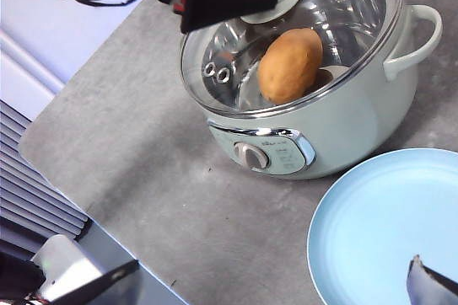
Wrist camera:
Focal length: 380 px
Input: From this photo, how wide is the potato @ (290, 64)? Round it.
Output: 6cm
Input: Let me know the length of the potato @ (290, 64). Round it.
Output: 9cm
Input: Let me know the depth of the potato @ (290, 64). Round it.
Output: 42cm
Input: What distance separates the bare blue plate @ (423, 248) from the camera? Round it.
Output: 37cm
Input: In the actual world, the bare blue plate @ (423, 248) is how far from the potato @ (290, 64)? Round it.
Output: 24cm
